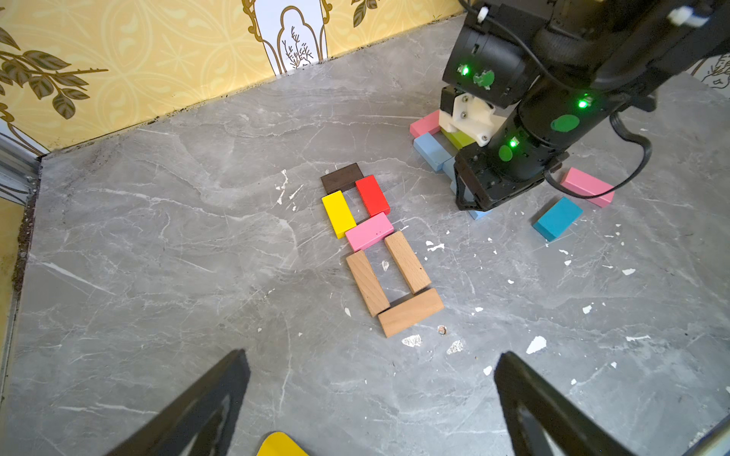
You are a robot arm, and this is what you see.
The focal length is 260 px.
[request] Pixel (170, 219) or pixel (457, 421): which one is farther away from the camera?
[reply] Pixel (170, 219)
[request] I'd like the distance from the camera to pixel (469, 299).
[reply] Roughly 30.8 cm
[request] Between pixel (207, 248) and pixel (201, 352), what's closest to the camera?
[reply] Pixel (201, 352)
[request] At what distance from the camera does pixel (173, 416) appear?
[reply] Roughly 6.6 cm
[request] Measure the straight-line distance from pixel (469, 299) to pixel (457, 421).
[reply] Roughly 11.7 cm
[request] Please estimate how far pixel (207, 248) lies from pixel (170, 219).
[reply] Roughly 8.2 cm
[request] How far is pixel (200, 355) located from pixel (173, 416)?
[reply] Roughly 28.7 cm
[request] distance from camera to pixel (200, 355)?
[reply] Roughly 29.5 cm
